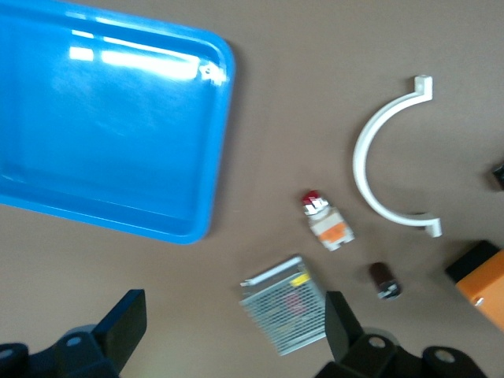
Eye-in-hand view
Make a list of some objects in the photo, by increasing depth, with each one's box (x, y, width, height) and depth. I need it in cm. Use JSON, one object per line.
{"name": "white curved plastic part", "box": [353, 76, 89, 161], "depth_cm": 34.0}
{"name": "orange and black box", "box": [446, 241, 58, 91], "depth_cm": 38.2}
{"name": "small glue bottle", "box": [302, 191, 52, 60], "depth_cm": 38.6}
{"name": "small black object", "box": [369, 262, 33, 38], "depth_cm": 38.7}
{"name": "blue plastic tray", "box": [0, 0, 234, 243], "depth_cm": 39.6}

